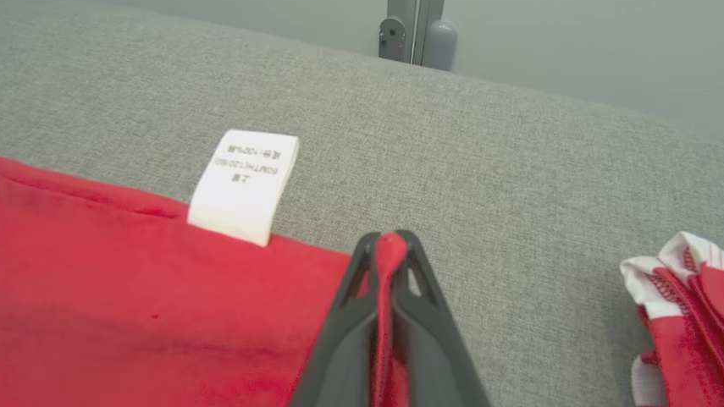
Input: Say which is nearer to the lens: the surface at (599, 40) or the surface at (184, 54).
Output: The surface at (184, 54)
Input: Please tell me whether the surface at (680, 22) or the surface at (342, 233) is farther from the camera.
Output: The surface at (680, 22)
Input: What margin of depth does the surface at (474, 186) have over the surface at (58, 203) in centimetres?
Output: 3.9 centimetres
Input: From the surface at (342, 233), how far is the surface at (680, 22) in centimetres?
Output: 49.3 centimetres
